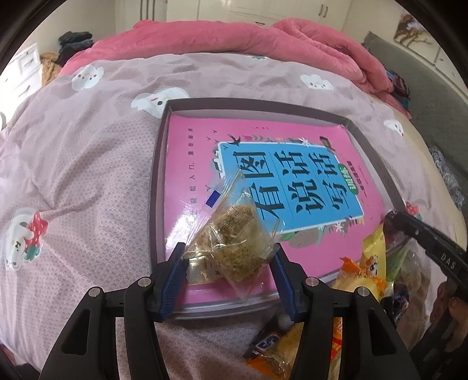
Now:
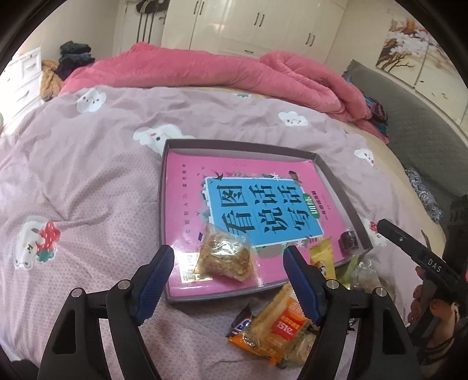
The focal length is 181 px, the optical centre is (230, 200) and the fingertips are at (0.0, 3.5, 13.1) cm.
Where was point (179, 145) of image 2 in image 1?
[184, 106]
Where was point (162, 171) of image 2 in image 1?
[161, 137]
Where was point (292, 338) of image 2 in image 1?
[331, 361]
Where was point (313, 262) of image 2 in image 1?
[365, 258]
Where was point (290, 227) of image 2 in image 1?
[328, 206]
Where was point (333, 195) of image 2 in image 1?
[369, 168]
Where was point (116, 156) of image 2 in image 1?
[108, 126]
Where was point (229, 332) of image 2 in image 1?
[248, 349]
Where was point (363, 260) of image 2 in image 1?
[406, 250]
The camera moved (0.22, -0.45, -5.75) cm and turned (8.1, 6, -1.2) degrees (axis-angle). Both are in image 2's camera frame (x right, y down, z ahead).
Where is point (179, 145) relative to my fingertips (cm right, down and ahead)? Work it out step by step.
Same point in image 1: (184, 106)
Lens distortion: too large to triangulate
Estimated depth ~ 26.8 cm
Right of the camera ~ -8.0 cm
Down from the camera ~ -8.7 cm
Offset = (right, down, depth) - fingertips = (-8.0, -8.7, 26.8) - (0.0, 3.5, 13.1) = (-8.0, -12.2, 13.7) cm
Between the fingers? no
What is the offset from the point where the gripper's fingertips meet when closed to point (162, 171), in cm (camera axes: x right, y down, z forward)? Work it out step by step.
Same point in image 1: (161, 137)
Lens distortion: too large to triangulate
Estimated depth ~ 22.0 cm
Right of the camera ~ -8.7 cm
Down from the camera ~ -3.7 cm
Offset = (right, down, depth) - fingertips = (-8.7, -3.7, 22.0) - (0.0, 3.5, 13.1) = (-8.7, -7.2, 8.9) cm
Between the fingers? no
